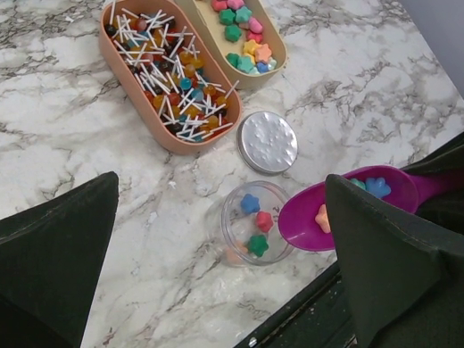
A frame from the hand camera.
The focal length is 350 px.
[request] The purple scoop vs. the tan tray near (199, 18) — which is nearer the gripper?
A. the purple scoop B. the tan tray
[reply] A
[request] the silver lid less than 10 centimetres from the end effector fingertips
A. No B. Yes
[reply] A
